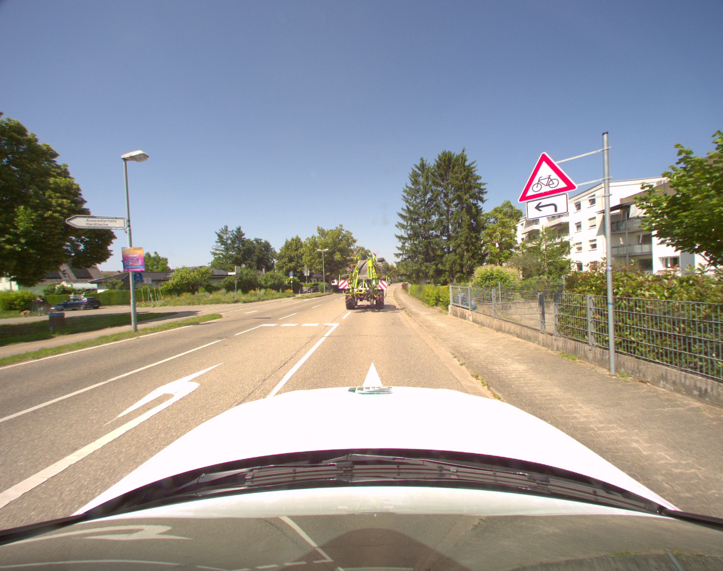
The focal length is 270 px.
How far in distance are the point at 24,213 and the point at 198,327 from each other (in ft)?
27.3

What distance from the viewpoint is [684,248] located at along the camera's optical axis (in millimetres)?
4054

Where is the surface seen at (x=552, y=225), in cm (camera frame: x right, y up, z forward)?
(2899, 889, 4206)

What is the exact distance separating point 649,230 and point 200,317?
15930 millimetres

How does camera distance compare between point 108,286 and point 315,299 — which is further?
point 108,286

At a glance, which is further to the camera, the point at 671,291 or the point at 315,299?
the point at 315,299

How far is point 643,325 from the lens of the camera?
3741 millimetres

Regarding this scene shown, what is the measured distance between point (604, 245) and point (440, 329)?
5.22m

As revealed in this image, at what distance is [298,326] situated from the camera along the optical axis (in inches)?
406

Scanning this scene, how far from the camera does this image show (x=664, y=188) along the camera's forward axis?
3.79 meters

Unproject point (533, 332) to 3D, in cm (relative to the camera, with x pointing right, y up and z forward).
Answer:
(381, -109, 619)

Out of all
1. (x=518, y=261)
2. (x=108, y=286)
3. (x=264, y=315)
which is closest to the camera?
(x=264, y=315)

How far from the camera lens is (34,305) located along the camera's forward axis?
22.8m

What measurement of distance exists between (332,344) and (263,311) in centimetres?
1116

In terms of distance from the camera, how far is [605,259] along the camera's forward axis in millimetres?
4429

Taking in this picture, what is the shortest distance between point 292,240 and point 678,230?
61.8 metres

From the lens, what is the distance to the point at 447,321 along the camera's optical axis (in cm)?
1030

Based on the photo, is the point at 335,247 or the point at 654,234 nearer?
the point at 654,234

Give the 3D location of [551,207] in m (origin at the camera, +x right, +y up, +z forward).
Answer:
(3.08, 1.26, 4.50)

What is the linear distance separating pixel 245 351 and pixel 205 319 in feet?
25.1

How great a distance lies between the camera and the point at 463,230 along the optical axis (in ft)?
113

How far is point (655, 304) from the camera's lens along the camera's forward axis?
11.8 ft

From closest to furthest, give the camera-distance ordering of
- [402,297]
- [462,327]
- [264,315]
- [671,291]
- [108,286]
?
[671,291]
[462,327]
[264,315]
[402,297]
[108,286]
